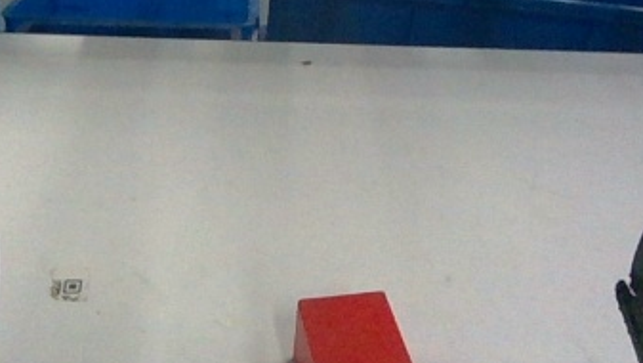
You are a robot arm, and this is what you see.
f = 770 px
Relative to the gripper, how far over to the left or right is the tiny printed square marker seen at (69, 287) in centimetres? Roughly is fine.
Left by 9 centimeters.
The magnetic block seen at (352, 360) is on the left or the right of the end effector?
Right.
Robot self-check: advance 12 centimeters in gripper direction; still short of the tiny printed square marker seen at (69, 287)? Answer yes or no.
Yes.
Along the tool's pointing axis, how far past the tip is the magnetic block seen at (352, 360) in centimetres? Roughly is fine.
11 centimeters.
